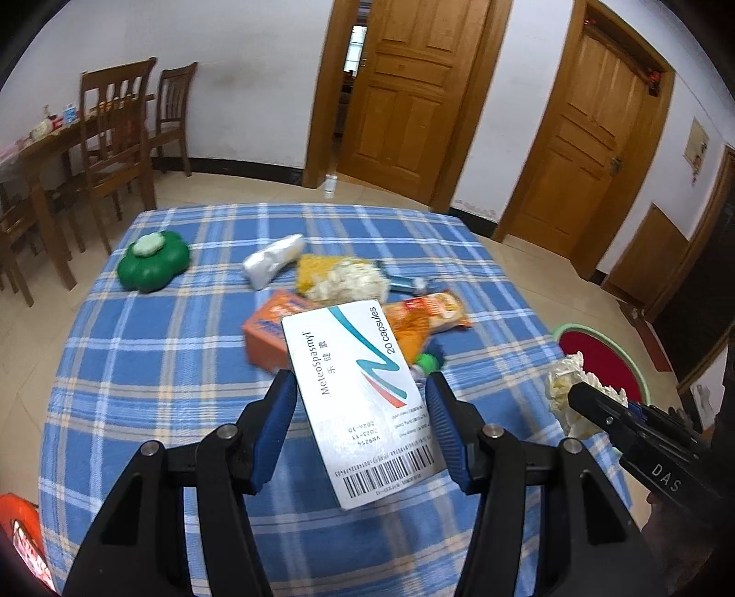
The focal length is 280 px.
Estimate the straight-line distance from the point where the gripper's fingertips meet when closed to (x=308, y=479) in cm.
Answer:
9.3

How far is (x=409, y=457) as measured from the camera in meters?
0.099

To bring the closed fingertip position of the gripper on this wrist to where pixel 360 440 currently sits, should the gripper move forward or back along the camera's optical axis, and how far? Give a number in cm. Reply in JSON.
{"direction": "back", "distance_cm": 3.0}

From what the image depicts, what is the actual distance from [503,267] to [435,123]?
1026 millimetres

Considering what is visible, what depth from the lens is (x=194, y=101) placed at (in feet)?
4.454

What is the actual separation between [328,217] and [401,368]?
32.5 cm

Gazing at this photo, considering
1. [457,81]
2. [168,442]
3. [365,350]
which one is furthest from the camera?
[457,81]

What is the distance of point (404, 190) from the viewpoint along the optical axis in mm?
1911

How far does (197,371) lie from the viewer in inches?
7.68

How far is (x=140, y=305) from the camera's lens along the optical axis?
223 mm

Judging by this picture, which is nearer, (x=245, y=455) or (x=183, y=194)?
(x=245, y=455)

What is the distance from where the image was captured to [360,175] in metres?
1.983

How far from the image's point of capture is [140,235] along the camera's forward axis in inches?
11.74

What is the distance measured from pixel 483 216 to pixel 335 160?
50.03 inches

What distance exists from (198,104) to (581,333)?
7.798 feet

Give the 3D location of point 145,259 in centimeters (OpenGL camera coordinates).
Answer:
(-23.2, 4.7, -23.2)

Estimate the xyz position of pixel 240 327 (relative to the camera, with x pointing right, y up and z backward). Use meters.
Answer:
(-0.111, -0.021, -0.235)

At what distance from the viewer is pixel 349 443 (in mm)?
99

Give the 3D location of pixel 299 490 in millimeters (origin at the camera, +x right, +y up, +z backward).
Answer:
(-42, -121, -151)

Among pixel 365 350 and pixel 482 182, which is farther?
pixel 482 182

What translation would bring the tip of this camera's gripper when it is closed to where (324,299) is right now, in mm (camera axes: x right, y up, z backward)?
(-32, 39, -99)

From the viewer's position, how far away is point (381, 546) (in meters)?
0.131

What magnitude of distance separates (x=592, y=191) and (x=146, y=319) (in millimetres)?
2502

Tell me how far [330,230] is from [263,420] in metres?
0.325

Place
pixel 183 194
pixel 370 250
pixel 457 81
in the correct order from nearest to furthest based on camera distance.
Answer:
1. pixel 370 250
2. pixel 457 81
3. pixel 183 194

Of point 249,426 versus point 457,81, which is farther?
point 457,81

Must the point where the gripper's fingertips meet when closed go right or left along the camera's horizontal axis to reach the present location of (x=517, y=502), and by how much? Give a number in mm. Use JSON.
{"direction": "right", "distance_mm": 36}
